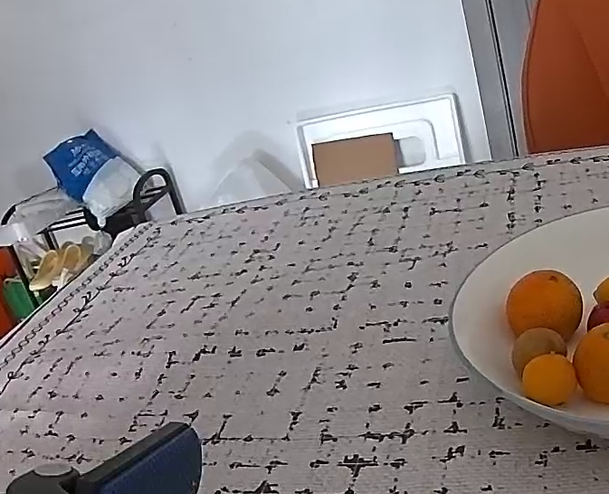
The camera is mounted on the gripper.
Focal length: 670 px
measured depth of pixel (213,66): 1.97 metres
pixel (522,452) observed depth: 0.28 metres
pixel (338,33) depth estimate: 1.82 metres
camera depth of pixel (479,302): 0.35 metres
